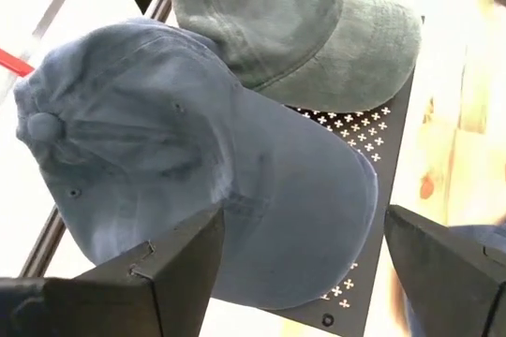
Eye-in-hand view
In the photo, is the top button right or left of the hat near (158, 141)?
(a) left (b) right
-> (a) left
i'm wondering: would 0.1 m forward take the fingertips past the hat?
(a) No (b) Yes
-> (b) Yes
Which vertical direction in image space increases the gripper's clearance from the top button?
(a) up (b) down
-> (b) down
